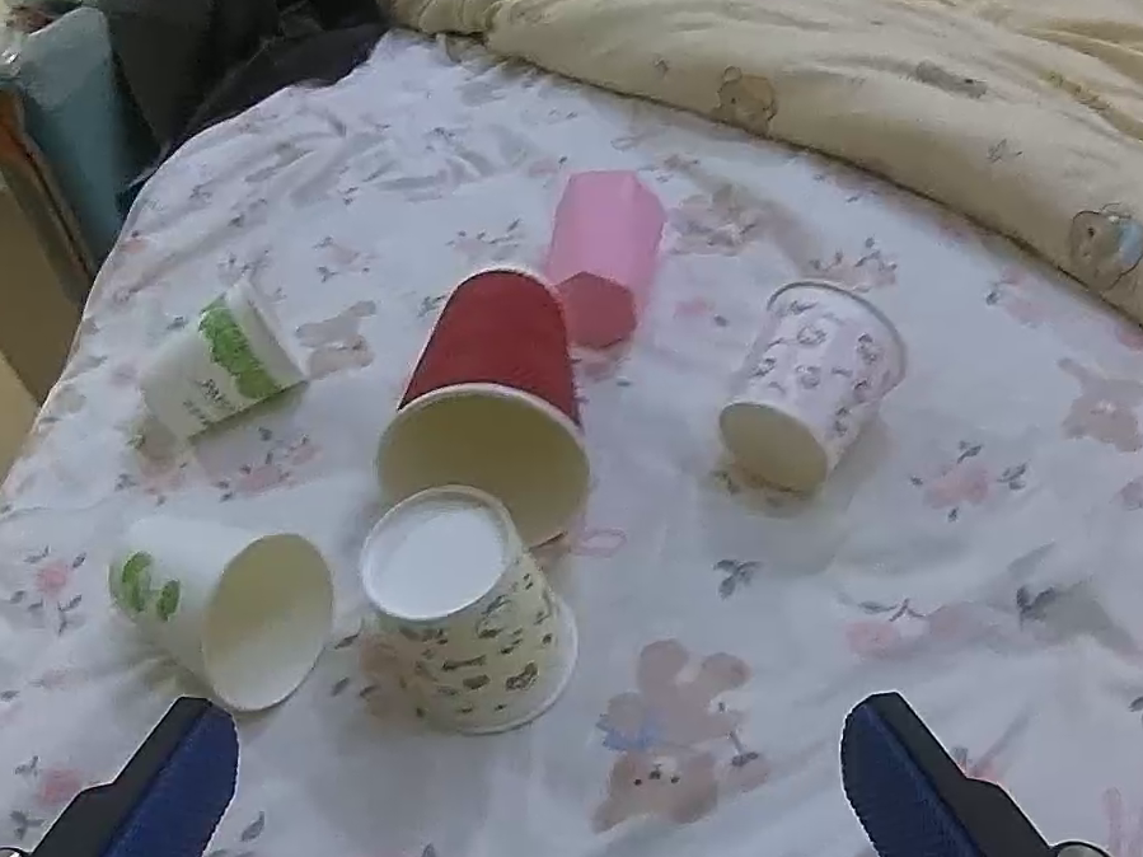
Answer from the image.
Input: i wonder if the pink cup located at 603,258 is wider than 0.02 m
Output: yes
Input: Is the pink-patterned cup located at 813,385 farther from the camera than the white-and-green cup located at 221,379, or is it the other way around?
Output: white-and-green cup
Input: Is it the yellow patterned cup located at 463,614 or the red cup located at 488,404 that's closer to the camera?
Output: yellow patterned cup
